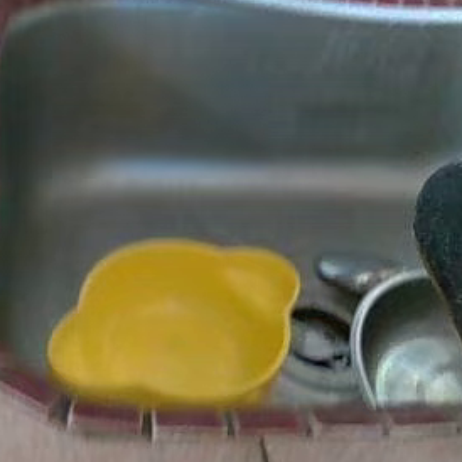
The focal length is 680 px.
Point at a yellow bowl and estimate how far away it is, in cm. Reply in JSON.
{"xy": [169, 326], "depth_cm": 36.8}
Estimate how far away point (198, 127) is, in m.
0.488
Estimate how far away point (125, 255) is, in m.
0.367
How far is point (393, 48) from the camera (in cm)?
47.5
